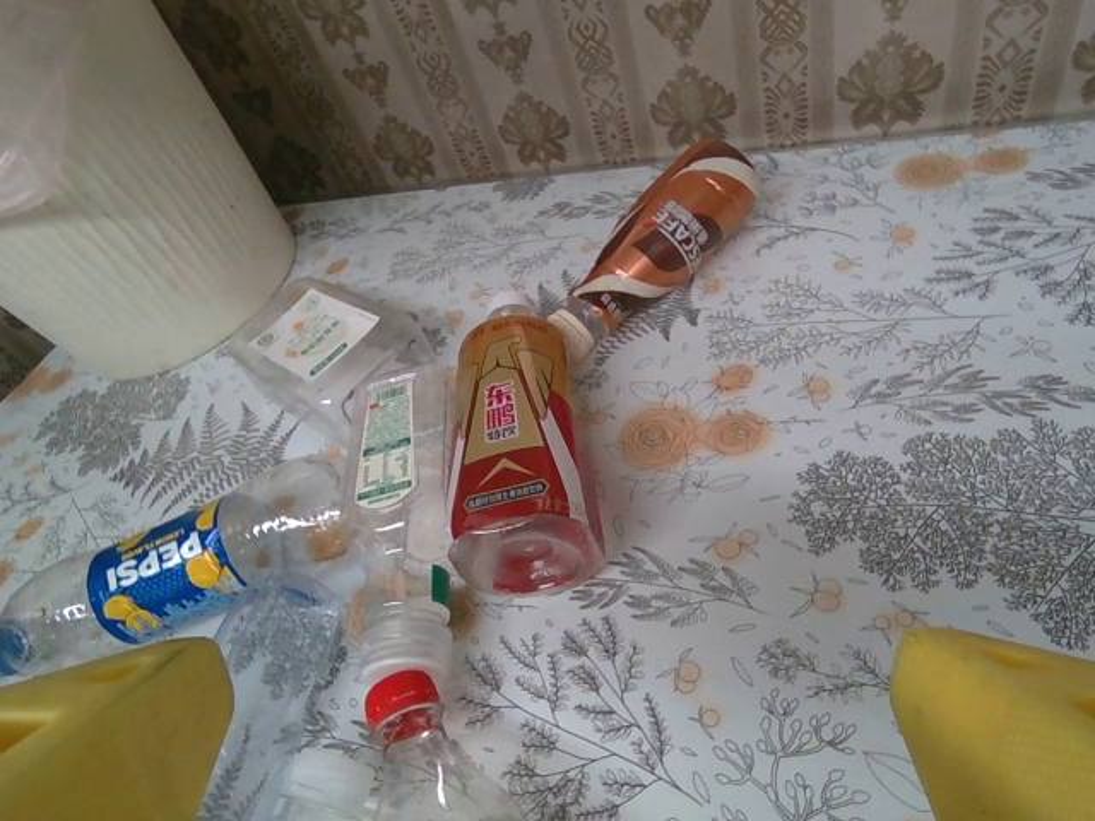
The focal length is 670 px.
<question>If the robot visits the blue-labelled bottle near <100, 602> first and then the red-labelled bottle near <522, 503>, which way does it travel between them, left or right?</question>
<answer>right</answer>
<question>If the blue-labelled bottle near <100, 602> were nudged slightly to the right in the image, would the gap between it and the red-labelled bottle near <522, 503> in the photo shrink?</question>
<answer>yes</answer>
